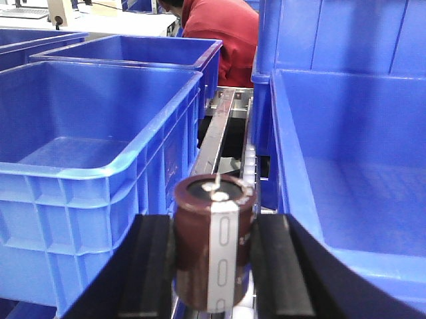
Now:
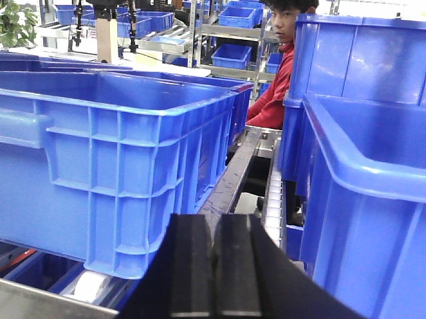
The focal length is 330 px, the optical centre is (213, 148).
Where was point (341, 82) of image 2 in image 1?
[310, 51]
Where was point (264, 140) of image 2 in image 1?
[238, 100]
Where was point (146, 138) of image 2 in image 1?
[96, 195]
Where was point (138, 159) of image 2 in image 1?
[91, 216]
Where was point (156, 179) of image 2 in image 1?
[116, 228]
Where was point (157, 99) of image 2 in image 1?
[116, 85]
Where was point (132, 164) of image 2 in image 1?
[85, 221]
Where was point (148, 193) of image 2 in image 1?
[109, 246]
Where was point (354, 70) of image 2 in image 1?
[323, 35]
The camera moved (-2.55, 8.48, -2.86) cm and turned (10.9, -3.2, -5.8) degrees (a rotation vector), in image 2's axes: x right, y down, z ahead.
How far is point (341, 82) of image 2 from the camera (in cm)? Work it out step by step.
Match in image 1: (310, 51)
Lens distortion: small
With the camera's turn undone = (310, 51) rotated by (-10.9, 3.2, 5.8) degrees = (333, 126)
Parallax in y = 126 - 82 = 44 px
Pixels from centre = 126 - 148 = -22 px
Depth = (focal length · move down - pixels from centre · move ahead) / parallax = (330 · 8.48 - (-22) · (-2.86)) / 44 = (2798.4 - 62.92) / 44 = 2735.48 / 44 = 62.2 cm
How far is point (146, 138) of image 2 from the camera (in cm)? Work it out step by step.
Match in image 1: (96, 195)
Lens distortion: small
With the camera's turn undone = (96, 195) rotated by (-10.9, 3.2, 5.8) degrees = (104, 248)
Parallax in y = 248 - 138 = 110 px
Pixels from centre = 248 - 148 = 100 px
Depth = (focal length · move down - pixels from centre · move ahead) / parallax = (330 · 8.48 - 100 · (-2.86)) / 110 = (2798.4 - (-286)) / 110 = 3084.4 / 110 = 28.0 cm
